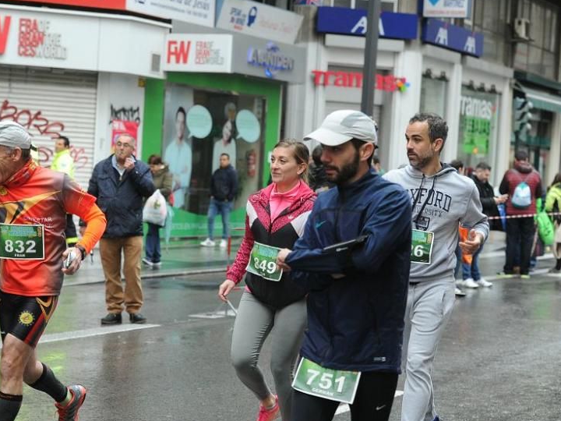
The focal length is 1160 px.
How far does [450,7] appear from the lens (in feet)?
91.1

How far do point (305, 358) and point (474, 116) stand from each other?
28018 millimetres

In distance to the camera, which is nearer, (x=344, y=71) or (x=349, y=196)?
(x=349, y=196)

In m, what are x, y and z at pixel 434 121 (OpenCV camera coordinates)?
(0.85, -0.49, 6.50)

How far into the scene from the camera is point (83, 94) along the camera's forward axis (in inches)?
829

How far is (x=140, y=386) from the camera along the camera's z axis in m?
8.39

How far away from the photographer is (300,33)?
89.4 ft

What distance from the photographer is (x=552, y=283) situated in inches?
700

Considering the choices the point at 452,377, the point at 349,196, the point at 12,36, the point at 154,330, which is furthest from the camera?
the point at 12,36

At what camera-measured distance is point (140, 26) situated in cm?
2123

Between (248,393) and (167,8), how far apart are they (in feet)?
48.0

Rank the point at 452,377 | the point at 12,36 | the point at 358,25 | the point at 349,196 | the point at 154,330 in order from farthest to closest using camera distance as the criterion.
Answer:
the point at 358,25, the point at 12,36, the point at 154,330, the point at 452,377, the point at 349,196

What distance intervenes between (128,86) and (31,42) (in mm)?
2144

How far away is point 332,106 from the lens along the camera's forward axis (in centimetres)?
2751

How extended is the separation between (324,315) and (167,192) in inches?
545

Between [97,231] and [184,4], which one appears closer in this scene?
[97,231]

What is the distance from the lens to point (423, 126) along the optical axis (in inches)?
254

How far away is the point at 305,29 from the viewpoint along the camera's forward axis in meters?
27.2

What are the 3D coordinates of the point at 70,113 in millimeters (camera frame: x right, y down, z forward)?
(-3793, -1754, 20937)

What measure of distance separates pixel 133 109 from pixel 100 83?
0.85m

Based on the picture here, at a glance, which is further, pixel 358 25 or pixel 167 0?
pixel 358 25

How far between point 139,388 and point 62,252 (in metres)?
2.35

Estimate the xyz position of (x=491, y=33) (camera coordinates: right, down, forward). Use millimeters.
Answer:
(5953, -4988, 33232)
